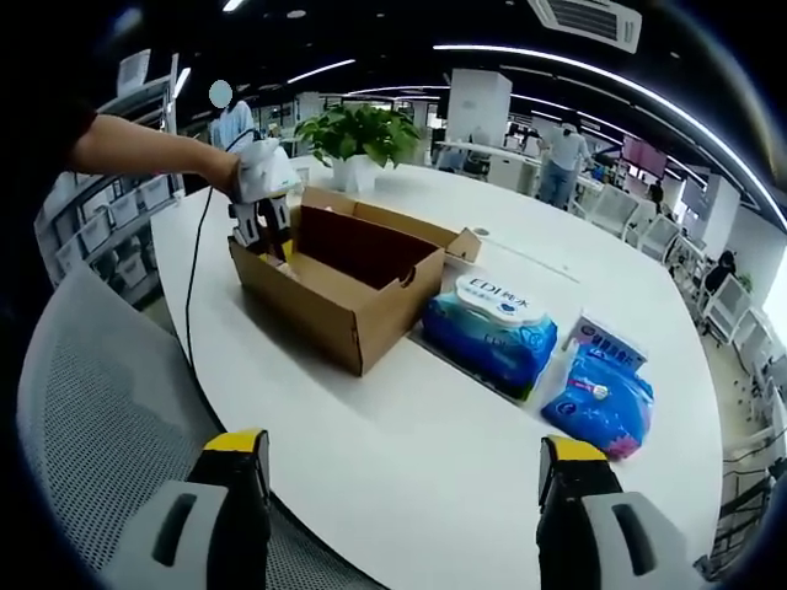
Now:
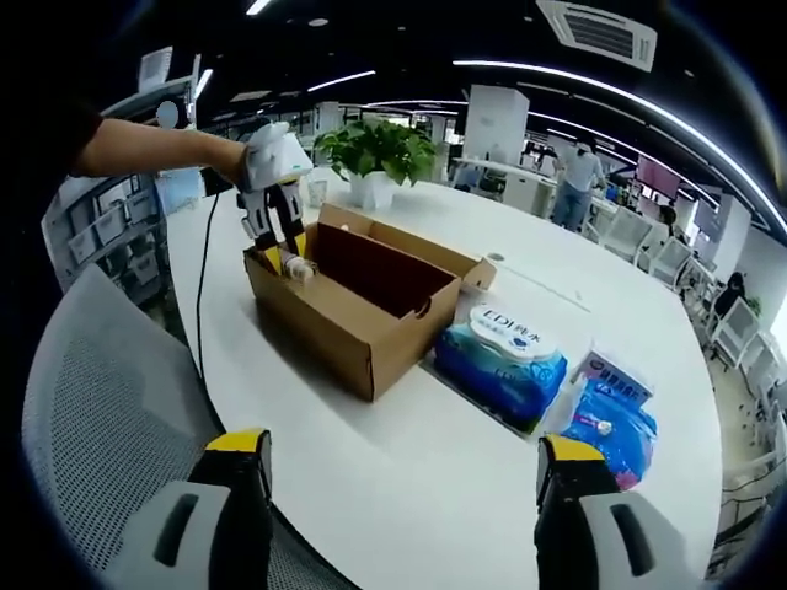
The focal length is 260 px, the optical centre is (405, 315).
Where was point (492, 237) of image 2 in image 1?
[477, 214]
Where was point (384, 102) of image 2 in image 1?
[365, 90]
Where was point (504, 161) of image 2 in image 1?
[488, 143]
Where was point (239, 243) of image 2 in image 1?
[226, 236]
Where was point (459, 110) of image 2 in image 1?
[441, 94]
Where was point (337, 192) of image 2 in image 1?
[320, 178]
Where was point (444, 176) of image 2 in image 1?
[427, 160]
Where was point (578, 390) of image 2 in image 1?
[570, 355]
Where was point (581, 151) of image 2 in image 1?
[566, 131]
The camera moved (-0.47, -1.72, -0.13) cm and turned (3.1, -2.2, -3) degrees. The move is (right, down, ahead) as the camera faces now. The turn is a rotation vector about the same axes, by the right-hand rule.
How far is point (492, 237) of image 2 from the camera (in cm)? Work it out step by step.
Same point in image 1: (477, 214)
Lens distortion: too large to triangulate
Depth by eye: about 66.9 cm
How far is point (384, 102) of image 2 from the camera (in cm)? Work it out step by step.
Same point in image 1: (365, 90)
Lens distortion: too large to triangulate
Depth by eye: about 443.6 cm
